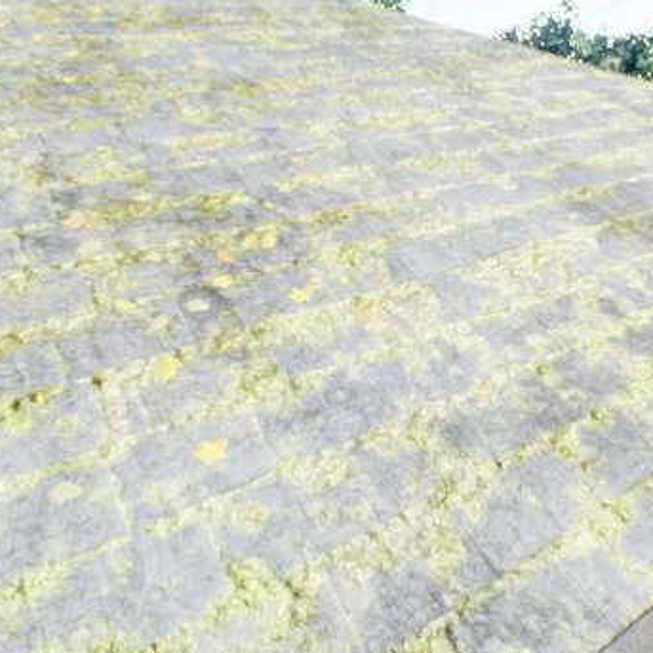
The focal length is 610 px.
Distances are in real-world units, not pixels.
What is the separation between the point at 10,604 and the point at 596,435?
6.72ft

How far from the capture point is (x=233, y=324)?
275 cm

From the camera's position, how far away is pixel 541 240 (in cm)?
340

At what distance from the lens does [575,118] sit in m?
4.77

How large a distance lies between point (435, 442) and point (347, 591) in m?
0.64

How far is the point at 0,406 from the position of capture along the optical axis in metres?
2.39

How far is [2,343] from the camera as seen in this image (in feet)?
8.55

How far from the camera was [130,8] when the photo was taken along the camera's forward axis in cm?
551

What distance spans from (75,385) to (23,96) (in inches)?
99.9

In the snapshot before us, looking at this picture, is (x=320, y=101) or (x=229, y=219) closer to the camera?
(x=229, y=219)

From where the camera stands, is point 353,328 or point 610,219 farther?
point 610,219

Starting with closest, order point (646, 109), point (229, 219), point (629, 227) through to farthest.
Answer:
point (229, 219) < point (629, 227) < point (646, 109)

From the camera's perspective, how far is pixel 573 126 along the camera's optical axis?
4654 millimetres

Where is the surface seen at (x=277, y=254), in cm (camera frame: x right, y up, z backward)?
(-23, 37, -313)

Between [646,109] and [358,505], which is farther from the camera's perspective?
[646,109]

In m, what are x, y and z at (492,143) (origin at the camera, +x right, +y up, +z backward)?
(1.23, 1.35, -4.27)

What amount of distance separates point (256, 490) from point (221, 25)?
15.2ft

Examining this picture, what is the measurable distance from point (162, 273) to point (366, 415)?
1.21m

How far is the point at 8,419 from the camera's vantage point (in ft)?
7.71

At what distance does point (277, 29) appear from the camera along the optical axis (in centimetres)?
555

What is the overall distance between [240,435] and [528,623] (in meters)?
1.16

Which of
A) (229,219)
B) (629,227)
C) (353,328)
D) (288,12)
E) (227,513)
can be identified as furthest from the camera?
(288,12)

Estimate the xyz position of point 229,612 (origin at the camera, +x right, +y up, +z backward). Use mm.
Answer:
(-261, -818, -1896)
